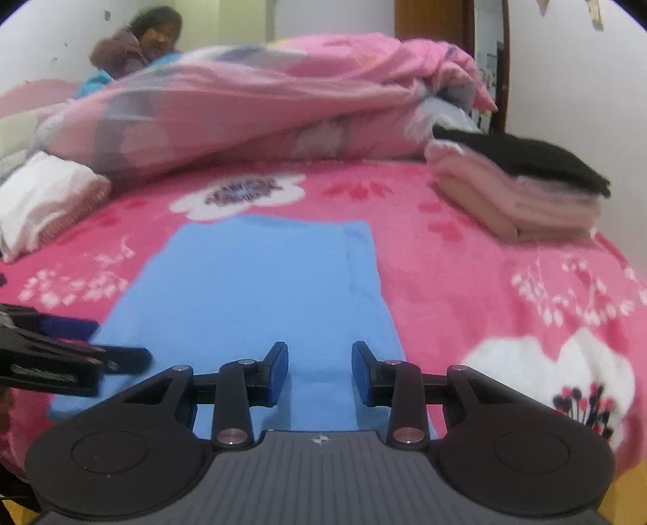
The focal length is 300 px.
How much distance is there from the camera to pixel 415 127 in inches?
25.78

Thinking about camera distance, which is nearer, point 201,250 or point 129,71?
point 201,250

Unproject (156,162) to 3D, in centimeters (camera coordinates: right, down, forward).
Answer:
(-35.9, -25.3, 55.2)

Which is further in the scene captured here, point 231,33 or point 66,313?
point 231,33

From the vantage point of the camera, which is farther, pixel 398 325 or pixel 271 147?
pixel 271 147

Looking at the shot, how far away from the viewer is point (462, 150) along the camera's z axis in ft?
1.29

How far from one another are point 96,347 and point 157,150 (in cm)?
54.2

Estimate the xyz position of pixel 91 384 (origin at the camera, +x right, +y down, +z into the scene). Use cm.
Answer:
(-11.2, 5.1, 10.9)

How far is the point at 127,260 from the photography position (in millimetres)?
320

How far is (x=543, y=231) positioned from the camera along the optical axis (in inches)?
13.45

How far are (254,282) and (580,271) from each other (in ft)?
1.20

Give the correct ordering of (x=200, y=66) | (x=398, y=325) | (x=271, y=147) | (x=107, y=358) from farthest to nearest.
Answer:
(x=271, y=147) → (x=200, y=66) → (x=398, y=325) → (x=107, y=358)

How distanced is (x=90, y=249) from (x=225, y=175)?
0.34 m

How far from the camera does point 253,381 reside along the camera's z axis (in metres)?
0.09

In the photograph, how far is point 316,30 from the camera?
1820 mm

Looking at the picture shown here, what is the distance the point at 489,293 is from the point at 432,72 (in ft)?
2.38

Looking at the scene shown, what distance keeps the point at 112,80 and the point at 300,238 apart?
0.81m

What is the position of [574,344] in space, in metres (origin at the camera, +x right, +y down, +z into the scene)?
(0.206, 0.054, 0.179)

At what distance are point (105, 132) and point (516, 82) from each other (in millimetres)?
2044

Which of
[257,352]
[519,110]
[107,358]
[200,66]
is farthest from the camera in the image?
[519,110]

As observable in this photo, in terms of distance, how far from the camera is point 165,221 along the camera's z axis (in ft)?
1.39

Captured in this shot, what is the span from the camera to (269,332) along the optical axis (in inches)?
7.79

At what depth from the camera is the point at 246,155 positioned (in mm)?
655
